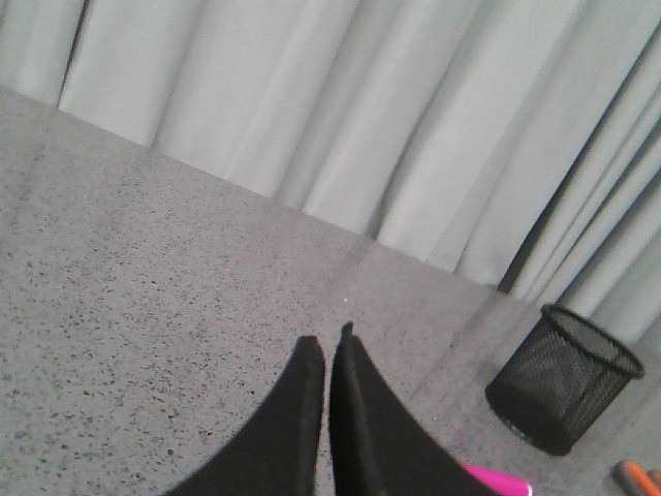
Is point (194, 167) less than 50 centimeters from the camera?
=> No.
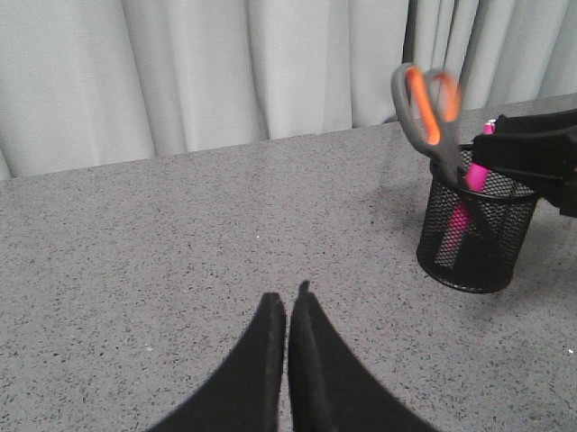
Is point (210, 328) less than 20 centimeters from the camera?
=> No.
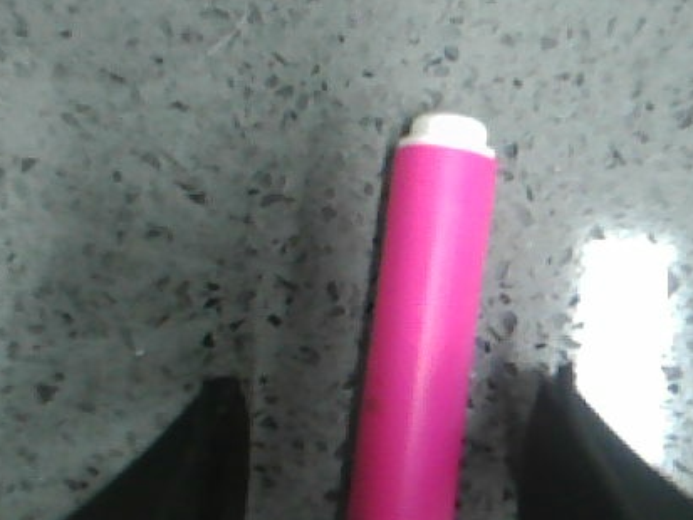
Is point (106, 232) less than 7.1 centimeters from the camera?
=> No.
